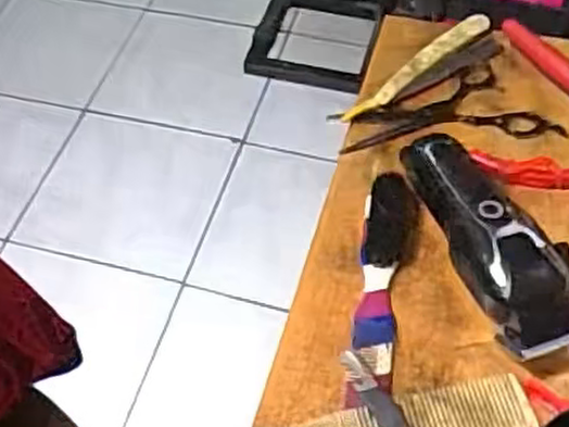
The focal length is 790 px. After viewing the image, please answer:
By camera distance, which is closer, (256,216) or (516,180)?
(516,180)

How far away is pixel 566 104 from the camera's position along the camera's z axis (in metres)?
0.566

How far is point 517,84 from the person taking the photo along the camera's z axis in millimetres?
592

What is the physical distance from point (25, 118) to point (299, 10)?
76.7 cm

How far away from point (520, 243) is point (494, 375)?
0.075 metres

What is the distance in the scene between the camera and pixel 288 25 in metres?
2.059

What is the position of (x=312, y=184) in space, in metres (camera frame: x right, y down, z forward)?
(0.060, -0.064, 1.706)

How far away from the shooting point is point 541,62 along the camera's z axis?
59.2cm

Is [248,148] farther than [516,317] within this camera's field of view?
Yes

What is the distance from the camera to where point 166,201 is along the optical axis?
1.767 meters

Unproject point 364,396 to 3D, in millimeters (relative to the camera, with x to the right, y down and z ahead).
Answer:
(44, 100, 436)

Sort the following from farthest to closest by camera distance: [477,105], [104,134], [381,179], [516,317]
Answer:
[104,134] → [477,105] → [381,179] → [516,317]

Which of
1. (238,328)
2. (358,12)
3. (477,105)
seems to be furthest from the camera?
(358,12)

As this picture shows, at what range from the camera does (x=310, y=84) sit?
1893 mm

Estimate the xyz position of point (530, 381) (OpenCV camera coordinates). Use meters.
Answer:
(0.136, 0.093, 0.443)

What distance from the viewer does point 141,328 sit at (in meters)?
1.656

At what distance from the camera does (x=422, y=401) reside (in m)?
0.435

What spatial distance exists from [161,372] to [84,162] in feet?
1.687

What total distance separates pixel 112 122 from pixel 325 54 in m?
0.556

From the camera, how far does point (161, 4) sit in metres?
2.052

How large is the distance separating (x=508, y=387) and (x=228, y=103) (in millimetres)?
1812

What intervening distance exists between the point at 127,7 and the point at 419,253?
174.3cm

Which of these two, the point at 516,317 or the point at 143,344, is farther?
the point at 143,344
